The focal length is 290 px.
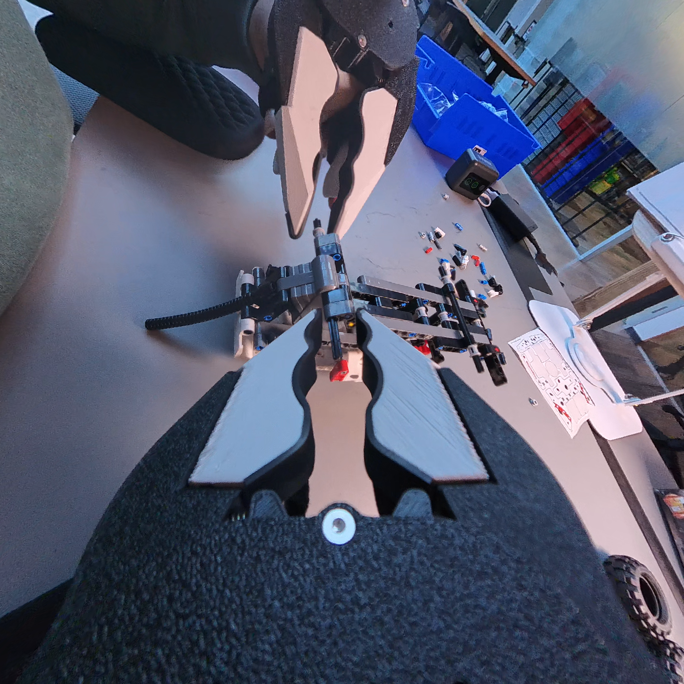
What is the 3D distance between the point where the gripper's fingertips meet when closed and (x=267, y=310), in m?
0.044

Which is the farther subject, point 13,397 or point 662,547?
point 662,547

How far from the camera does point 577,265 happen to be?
3.253m

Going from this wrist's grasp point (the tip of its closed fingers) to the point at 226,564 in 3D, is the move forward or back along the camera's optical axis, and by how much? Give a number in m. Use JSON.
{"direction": "back", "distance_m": 0.106}

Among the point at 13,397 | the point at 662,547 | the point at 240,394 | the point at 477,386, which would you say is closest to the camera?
the point at 240,394

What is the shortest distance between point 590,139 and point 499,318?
520.0 centimetres

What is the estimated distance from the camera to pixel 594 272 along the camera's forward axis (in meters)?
3.455

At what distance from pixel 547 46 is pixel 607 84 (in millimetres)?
1372

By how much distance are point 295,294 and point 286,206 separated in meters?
0.057

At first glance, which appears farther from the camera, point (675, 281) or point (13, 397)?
point (675, 281)

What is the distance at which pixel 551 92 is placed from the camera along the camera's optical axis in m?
4.173

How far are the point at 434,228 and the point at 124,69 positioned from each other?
0.387m

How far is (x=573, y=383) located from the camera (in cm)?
40.2

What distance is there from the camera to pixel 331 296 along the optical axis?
0.474ft

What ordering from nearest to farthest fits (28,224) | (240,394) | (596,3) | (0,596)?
(240,394), (0,596), (28,224), (596,3)

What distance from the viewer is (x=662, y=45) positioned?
3071 millimetres

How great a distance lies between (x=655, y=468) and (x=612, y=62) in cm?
544.8

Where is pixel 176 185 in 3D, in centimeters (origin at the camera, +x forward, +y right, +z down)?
(24.5, -14.1, -13.4)

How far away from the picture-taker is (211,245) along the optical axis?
233 millimetres

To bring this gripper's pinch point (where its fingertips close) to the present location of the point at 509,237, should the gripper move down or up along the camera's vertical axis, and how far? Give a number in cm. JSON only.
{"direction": "up", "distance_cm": 19.8}

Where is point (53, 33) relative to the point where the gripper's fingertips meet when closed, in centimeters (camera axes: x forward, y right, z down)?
(8.3, -23.7, -23.9)

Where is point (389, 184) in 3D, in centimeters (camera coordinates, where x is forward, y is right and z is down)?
(43.6, 7.2, -23.9)

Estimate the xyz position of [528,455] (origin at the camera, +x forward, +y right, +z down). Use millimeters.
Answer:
(68, 44, 27)

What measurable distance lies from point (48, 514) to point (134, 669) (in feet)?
0.460

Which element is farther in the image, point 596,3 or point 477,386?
point 596,3

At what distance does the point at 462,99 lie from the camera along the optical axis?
20.36 inches

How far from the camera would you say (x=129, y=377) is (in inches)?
6.49
